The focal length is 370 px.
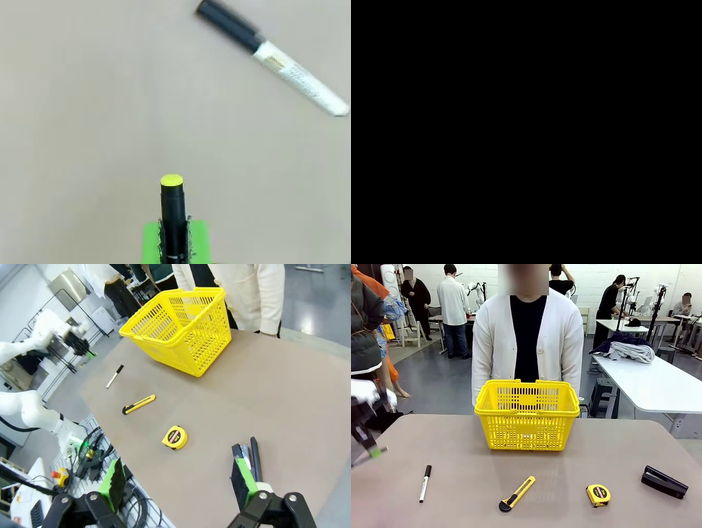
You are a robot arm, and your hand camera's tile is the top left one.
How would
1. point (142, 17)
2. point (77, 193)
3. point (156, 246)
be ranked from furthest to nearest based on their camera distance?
point (77, 193), point (142, 17), point (156, 246)

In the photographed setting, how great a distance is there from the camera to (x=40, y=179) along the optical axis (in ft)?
0.86

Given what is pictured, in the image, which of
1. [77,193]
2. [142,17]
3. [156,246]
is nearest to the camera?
[156,246]

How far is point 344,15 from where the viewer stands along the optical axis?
0.864 feet

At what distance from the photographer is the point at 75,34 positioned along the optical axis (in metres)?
0.24

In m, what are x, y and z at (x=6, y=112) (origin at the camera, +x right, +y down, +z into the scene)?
(-0.121, -0.014, 0.248)

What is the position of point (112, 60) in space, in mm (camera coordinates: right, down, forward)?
(-43, -50, 250)

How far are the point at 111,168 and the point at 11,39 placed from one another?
11.7 centimetres

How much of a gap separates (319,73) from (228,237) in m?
0.15

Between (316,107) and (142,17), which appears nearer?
(142,17)

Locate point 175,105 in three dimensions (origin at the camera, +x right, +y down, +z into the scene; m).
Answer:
(0.000, -0.019, 0.262)

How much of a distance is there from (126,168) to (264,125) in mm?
107

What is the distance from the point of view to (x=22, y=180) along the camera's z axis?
26.0cm

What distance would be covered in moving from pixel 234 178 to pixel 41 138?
0.481 feet

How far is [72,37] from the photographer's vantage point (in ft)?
0.80

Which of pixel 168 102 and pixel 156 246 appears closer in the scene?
pixel 156 246

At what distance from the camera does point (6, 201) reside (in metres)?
0.26

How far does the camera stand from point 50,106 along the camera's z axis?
0.826ft

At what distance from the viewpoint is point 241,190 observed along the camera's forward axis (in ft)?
0.93

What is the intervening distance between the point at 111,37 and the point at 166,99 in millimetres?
58

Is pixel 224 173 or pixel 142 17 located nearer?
pixel 142 17

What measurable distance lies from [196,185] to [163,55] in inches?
3.91

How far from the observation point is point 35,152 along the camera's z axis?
10.12 inches
